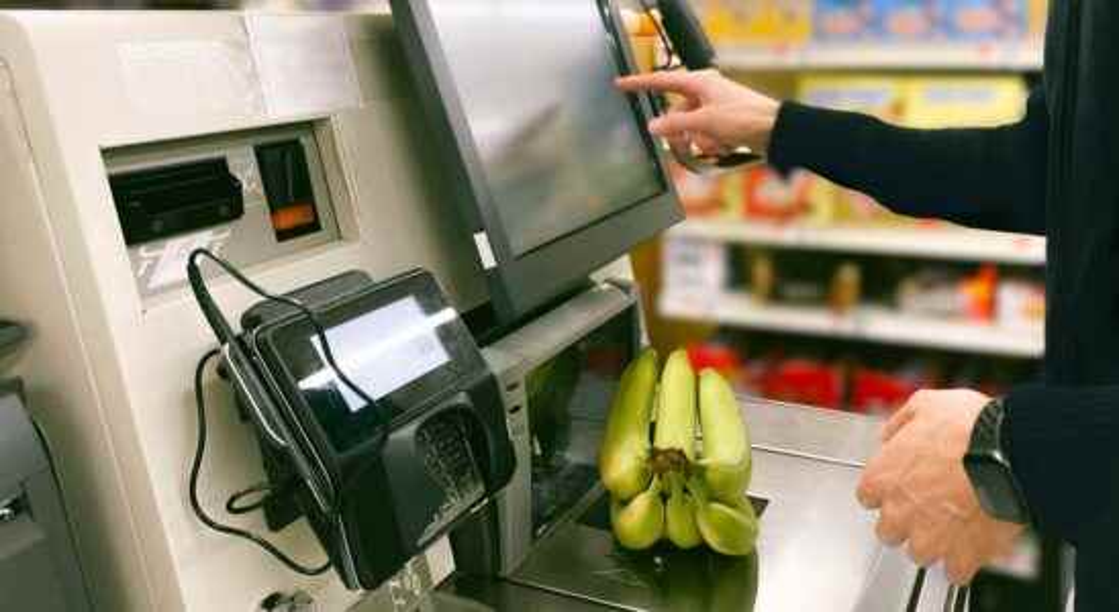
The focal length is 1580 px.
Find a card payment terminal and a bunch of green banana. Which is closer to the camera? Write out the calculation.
Card payment terminal: at (380, 439), depth ≈ 115.9 cm
Bunch of green banana: at (676, 462), depth ≈ 131.9 cm
Compare the depths: 115.9 < 131.9
Closer: card payment terminal
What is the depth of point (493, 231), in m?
1.28
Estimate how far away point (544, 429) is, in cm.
141.1
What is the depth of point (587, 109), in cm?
147.5
